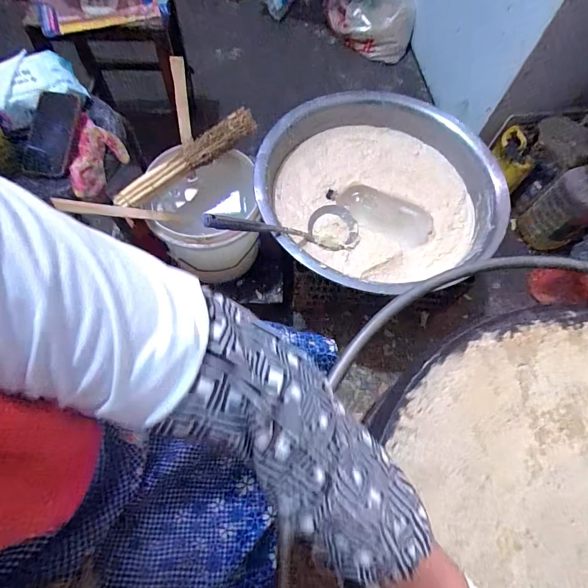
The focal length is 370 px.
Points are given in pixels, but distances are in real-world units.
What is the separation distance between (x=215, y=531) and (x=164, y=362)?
1.352 feet

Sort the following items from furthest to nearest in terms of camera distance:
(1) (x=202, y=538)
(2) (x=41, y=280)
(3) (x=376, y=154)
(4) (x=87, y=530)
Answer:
(3) (x=376, y=154), (1) (x=202, y=538), (4) (x=87, y=530), (2) (x=41, y=280)

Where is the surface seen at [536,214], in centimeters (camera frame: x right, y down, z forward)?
(75.6, -25.0, 114.1)

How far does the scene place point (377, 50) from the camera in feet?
4.859

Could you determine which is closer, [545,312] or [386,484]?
[386,484]

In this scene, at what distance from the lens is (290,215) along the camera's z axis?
82.4 cm

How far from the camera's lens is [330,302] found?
0.997 metres

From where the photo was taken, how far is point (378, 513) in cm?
26.4

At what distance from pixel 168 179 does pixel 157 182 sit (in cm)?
2.3

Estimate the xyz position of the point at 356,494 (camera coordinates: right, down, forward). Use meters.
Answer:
(0.045, 0.143, 0.261)

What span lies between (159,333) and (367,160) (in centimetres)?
79.7

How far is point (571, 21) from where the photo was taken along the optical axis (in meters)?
0.899

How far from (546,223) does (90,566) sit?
52.27 inches

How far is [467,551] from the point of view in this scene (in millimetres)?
393

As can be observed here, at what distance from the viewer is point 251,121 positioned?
81.2 centimetres

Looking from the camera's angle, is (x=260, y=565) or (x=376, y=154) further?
(x=376, y=154)

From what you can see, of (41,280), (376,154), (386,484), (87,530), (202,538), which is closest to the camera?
(41,280)

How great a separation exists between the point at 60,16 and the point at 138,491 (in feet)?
3.716

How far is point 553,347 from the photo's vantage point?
0.484 m

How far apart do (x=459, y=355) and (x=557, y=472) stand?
0.165 meters

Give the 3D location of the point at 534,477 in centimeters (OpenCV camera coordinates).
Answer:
(27.9, 21.3, 42.3)

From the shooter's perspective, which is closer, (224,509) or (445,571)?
(445,571)

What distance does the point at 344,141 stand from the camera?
0.895m
